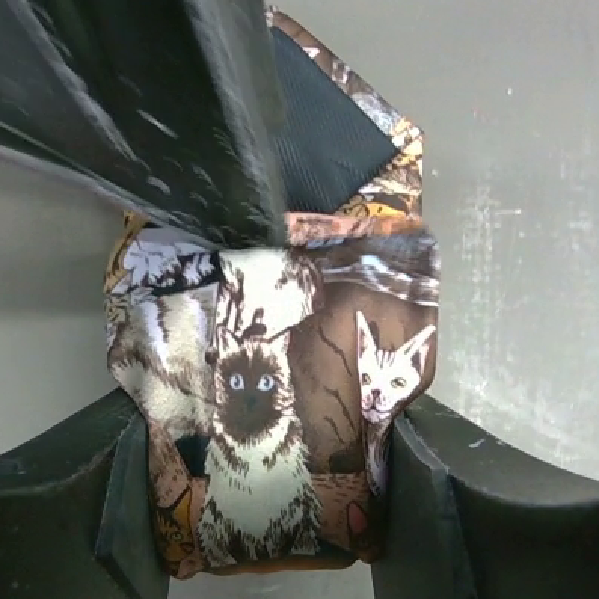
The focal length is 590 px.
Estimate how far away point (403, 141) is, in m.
0.121
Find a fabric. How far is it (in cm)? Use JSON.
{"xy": [270, 364], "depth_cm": 9.6}
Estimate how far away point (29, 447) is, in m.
0.085
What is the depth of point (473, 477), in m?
0.067
